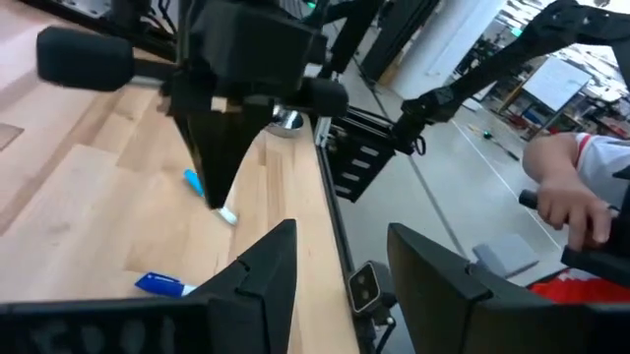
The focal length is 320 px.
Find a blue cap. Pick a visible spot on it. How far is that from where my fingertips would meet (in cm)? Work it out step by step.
Where the fingertips would meet: pixel (347, 235), depth: about 11.0 cm
Blue cap: pixel (158, 284), depth: about 27.0 cm
Forward = object depth - fingertip depth = 27.0 - 11.0 = 16.0 cm
Right of the fingertips: about -14.6 cm
Down from the fingertips: about 7.0 cm
Straight-line distance = sqrt(forward^2 + right^2 + down^2) = sqrt(16.0^2 + (-14.6)^2 + 7.0^2) = 22.8 cm
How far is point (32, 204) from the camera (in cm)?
27.3
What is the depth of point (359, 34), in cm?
57.3
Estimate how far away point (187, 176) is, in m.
0.377
